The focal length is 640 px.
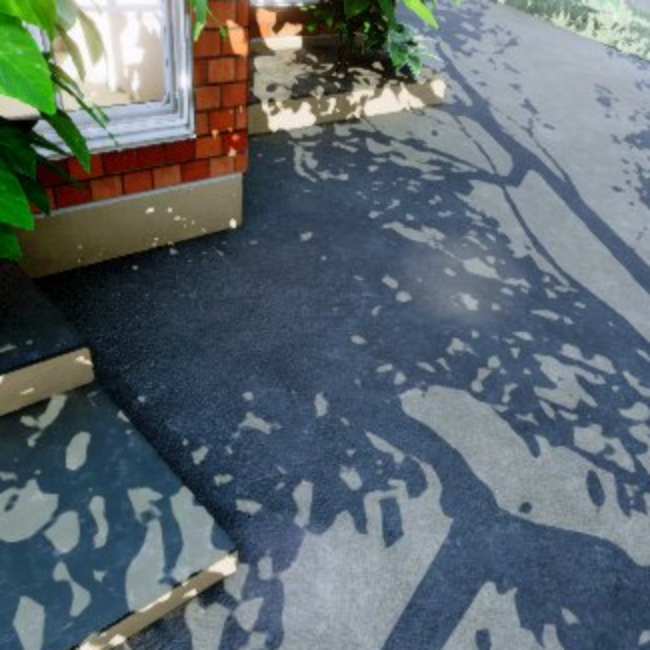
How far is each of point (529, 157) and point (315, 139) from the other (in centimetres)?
191

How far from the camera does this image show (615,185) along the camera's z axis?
5.50 meters

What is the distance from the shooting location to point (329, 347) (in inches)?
130

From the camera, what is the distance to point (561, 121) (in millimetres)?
6639

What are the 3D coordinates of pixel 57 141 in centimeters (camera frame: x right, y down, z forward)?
(-118, -80, 317)

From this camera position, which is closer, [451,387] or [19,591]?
[19,591]

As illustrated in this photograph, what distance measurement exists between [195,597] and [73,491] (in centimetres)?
56

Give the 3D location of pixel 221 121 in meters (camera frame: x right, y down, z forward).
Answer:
(-0.53, -1.06, 3.69)

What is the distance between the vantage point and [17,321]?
8.73 ft

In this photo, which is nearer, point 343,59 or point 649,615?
point 649,615

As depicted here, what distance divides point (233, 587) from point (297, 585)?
8.7 inches

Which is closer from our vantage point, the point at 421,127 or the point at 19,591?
the point at 19,591

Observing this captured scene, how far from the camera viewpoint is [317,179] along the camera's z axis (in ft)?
15.8

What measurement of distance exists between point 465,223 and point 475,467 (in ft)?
7.56

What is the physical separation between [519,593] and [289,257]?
7.82 feet

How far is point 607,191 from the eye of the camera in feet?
17.6

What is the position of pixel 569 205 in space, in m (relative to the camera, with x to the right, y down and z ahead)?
(1.95, -0.93, 5.04)

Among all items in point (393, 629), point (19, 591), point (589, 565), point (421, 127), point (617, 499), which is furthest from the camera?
point (421, 127)

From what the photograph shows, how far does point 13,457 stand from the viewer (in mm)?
2369

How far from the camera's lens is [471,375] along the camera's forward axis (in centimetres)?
323

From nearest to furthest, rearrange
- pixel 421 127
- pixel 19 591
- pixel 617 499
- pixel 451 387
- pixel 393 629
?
1. pixel 19 591
2. pixel 393 629
3. pixel 617 499
4. pixel 451 387
5. pixel 421 127

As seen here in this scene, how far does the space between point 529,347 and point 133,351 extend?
2.06 metres

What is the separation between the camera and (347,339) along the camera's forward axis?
336 centimetres
